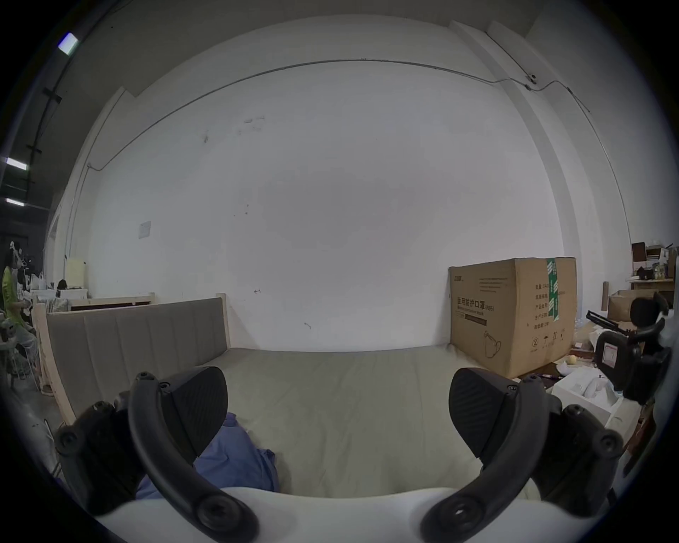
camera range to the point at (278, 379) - 0.8 meters
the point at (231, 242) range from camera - 1.3 meters
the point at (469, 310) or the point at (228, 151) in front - the point at (469, 310)
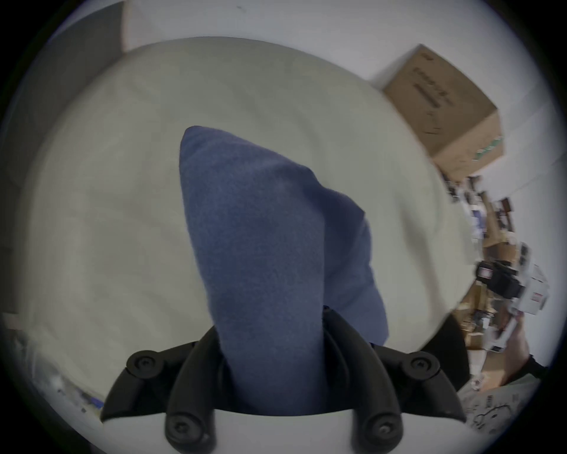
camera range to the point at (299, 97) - 0.3 meters
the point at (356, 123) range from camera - 0.4 meters
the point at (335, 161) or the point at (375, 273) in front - the point at (375, 273)
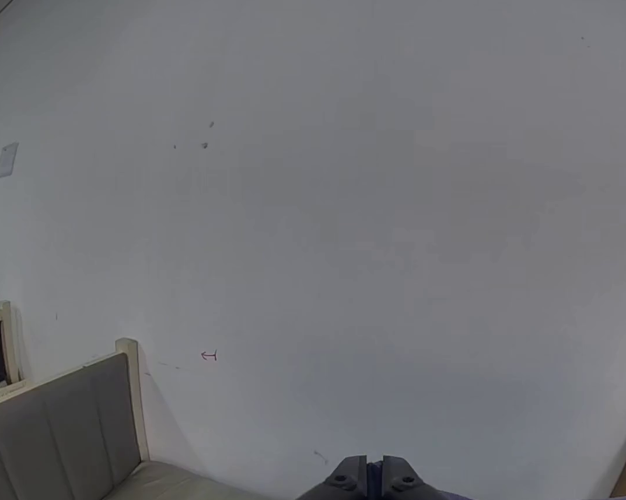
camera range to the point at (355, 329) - 0.7 meters
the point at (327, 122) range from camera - 0.8 meters
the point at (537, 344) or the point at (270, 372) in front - the point at (537, 344)
